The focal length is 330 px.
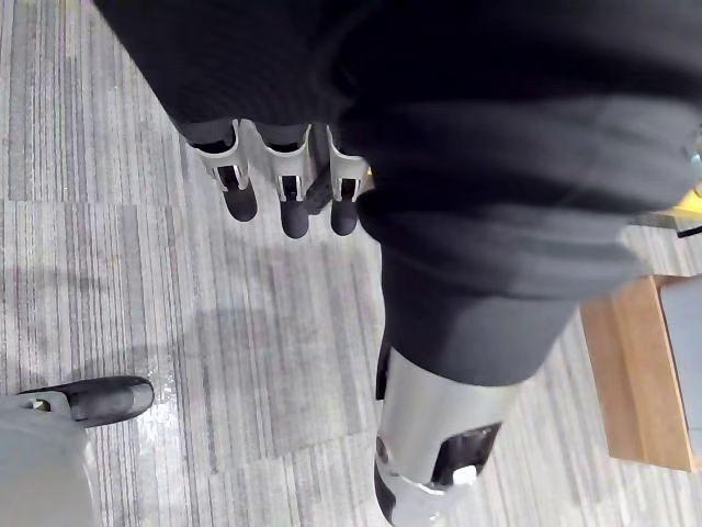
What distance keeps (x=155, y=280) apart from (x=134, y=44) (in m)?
0.579

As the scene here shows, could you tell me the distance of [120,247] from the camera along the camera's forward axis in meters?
0.551

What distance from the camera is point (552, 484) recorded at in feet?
2.848

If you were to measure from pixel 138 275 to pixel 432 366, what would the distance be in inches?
24.06

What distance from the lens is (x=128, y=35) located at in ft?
0.220

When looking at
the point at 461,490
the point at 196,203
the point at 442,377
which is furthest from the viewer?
the point at 196,203

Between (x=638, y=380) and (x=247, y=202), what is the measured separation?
4.334 ft

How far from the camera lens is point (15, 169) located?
0.512 meters

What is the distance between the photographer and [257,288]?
626 mm

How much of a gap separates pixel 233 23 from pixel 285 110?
0.069 ft

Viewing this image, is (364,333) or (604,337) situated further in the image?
(604,337)

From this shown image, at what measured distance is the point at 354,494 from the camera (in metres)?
0.630

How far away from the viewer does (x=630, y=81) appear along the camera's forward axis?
0.146ft

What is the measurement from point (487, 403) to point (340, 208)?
13.3 centimetres

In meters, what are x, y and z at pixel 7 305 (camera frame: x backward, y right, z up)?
(-0.477, -0.512, -0.045)

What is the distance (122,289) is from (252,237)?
227 mm

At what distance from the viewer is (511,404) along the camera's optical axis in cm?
9.1

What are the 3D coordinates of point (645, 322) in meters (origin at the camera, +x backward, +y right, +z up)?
(-1.025, 0.884, -0.146)

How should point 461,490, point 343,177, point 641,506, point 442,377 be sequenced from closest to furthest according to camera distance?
point 442,377, point 461,490, point 343,177, point 641,506

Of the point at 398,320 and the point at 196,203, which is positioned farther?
the point at 196,203

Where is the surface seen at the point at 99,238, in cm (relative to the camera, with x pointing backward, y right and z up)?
(-54.2, -42.5, 5.9)

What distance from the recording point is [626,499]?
1.026 meters

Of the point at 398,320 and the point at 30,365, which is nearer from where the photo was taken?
the point at 398,320
